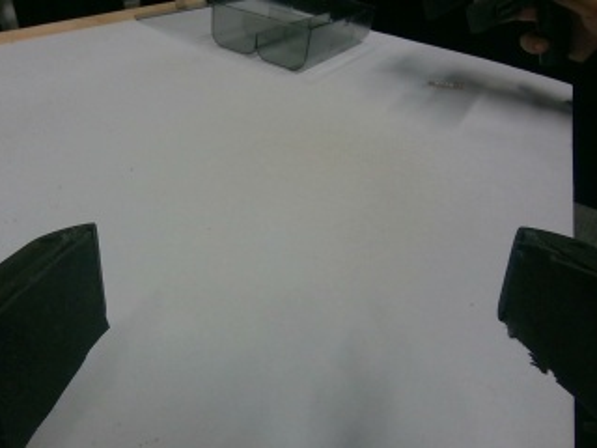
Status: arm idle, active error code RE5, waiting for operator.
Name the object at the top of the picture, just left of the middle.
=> A clear plastic tray
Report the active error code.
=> RE5
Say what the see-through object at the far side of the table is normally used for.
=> Holding or sorting small items
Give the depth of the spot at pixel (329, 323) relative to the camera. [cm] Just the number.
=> 18.5
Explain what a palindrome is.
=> A palindrome is a word or phrase that reads the same forwards and backwards.
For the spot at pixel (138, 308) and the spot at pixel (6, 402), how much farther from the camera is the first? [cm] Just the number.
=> 11.4
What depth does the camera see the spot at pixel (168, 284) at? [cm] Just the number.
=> 18.5
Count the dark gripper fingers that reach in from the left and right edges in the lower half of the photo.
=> Two
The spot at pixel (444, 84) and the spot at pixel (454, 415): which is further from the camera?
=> spot at pixel (444, 84)
